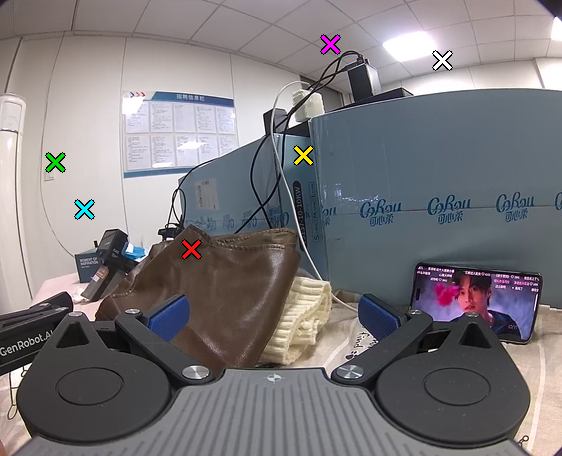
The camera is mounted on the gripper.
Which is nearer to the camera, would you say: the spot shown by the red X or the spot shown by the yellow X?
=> Between the spot shown by the red X and the spot shown by the yellow X, the one that comes first in depth is the spot shown by the red X.
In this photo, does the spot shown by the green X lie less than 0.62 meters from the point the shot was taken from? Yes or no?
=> No
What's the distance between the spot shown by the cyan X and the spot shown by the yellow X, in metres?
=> In the real scene, the spot shown by the cyan X and the spot shown by the yellow X are separated by 1.85 meters, point to point.
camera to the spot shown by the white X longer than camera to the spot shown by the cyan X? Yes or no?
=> Yes
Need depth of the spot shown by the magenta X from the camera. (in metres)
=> In this image, the depth of the spot shown by the magenta X is roughly 2.32 meters.
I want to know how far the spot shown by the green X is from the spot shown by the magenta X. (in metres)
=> The Euclidean distance from the spot shown by the green X to the spot shown by the magenta X measures 2.91 meters.
